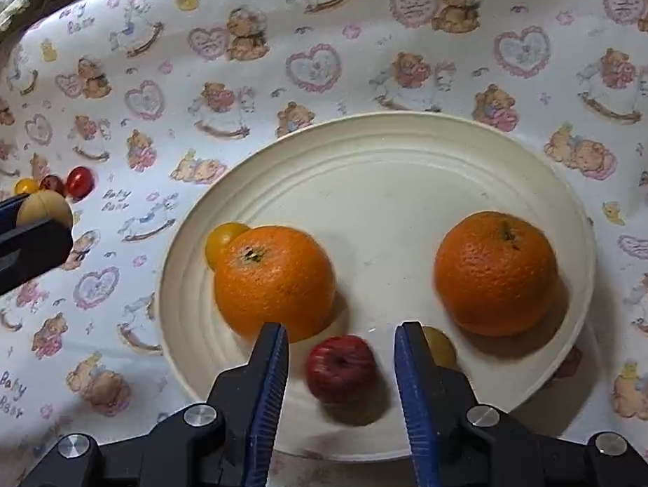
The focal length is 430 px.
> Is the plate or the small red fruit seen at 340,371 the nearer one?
The small red fruit is closer to the camera.
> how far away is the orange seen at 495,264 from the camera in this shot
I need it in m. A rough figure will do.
0.14 m from the camera.
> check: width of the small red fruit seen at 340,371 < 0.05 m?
yes
